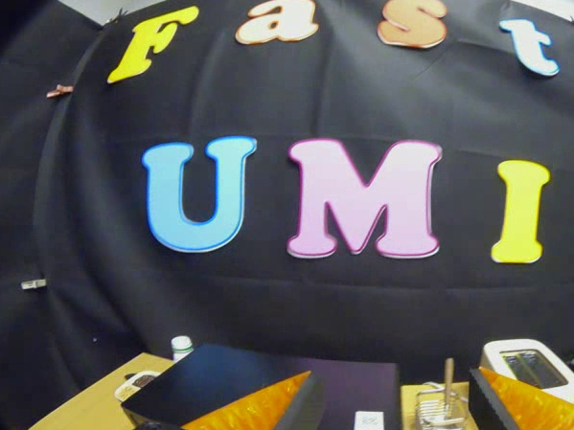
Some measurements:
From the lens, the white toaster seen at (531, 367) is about 30.8 cm away.
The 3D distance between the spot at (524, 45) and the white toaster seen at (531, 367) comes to 109.2 cm.
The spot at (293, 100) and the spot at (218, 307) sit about 68.0 cm from each other.
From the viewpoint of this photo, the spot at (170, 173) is 88.3 cm away.
